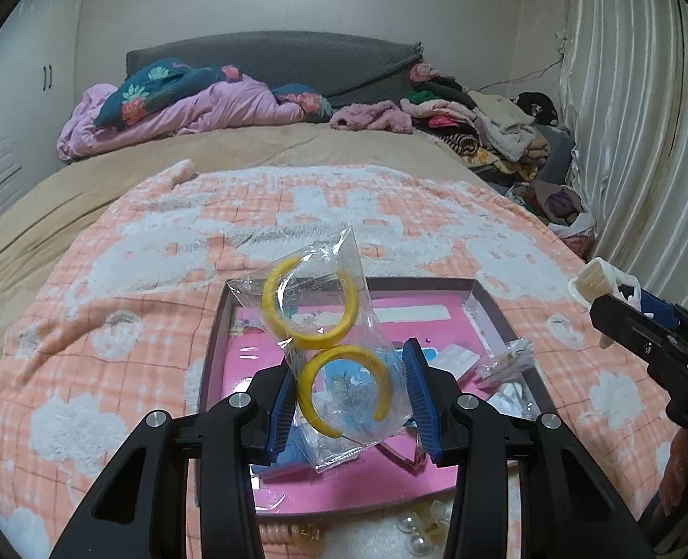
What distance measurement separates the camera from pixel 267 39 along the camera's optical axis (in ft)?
4.497

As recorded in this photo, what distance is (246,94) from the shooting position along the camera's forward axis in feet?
3.621

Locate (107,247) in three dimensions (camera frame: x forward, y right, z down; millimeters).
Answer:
(366, -405, -53)

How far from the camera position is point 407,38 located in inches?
59.35

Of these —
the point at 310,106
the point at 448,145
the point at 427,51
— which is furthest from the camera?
the point at 427,51

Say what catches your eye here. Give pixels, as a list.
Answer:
- bagged yellow bangles [341, 354]

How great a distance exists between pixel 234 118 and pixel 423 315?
4.211 feet

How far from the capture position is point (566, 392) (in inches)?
9.54

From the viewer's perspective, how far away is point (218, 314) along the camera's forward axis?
251mm

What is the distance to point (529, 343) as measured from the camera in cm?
22.2

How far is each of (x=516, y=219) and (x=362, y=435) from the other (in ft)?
2.315

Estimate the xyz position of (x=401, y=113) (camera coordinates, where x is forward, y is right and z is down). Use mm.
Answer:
(1338, 304, -892)

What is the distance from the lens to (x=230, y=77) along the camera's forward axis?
1.264 m

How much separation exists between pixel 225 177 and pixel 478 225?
1.935 feet

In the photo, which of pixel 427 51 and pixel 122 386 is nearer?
pixel 122 386

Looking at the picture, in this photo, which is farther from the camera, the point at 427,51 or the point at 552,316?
the point at 427,51

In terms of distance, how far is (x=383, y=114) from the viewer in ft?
4.361

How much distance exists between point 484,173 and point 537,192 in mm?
339
